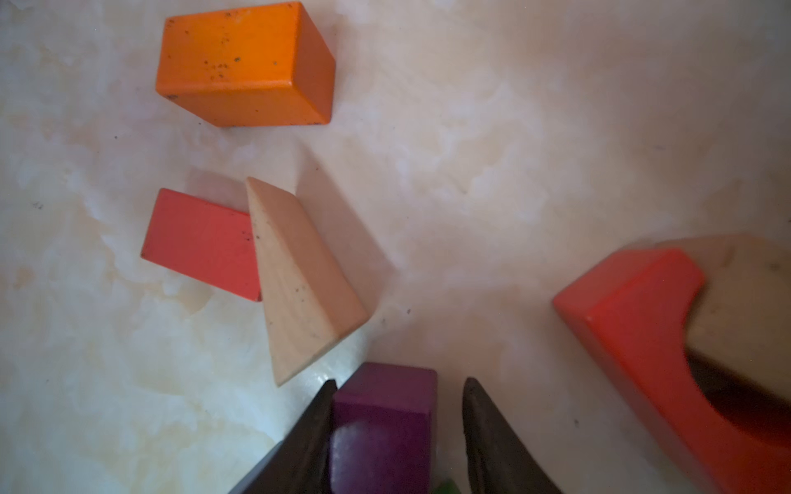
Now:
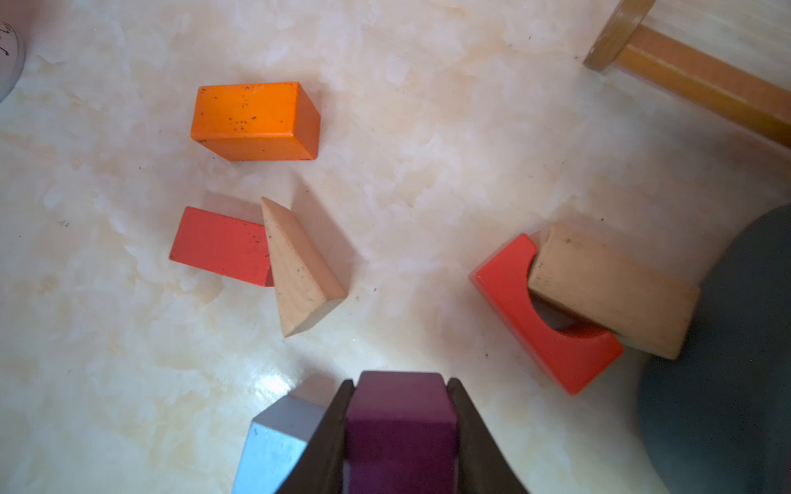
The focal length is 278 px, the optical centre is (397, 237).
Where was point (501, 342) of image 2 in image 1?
[600, 404]
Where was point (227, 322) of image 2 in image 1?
[217, 340]
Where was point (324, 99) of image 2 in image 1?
[341, 37]
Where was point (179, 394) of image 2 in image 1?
[162, 424]
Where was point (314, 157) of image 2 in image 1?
[327, 120]
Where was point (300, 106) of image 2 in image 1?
[303, 40]
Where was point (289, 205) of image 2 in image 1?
[293, 188]
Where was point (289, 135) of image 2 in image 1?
[287, 83]
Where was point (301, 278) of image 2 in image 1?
[301, 303]
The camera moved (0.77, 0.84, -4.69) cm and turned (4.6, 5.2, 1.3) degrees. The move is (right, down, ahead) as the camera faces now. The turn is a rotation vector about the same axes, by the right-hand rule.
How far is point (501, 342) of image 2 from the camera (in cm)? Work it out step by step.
Same point in image 1: (600, 404)
Lens distortion: small, but non-square pixels can throw off triangulation
Depth ≈ 14.1 cm
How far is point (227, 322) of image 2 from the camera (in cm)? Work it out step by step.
Same point in image 1: (217, 340)
Lens distortion: small
Without the rotation = (217, 340) rotated by (-4.6, -5.2, -1.3) degrees = (174, 379)
Shift in y = 379 - 322 = 57 px
Pixels from centre = 379 - 237 = 142 px
Depth = (focal length * move down - pixels from centre * move ahead) / shift = (278 * 0.84 - 142 * (-4.69)) / 57 = (233.52 - (-665.98)) / 57 = 899.5 / 57 = 15.8 cm
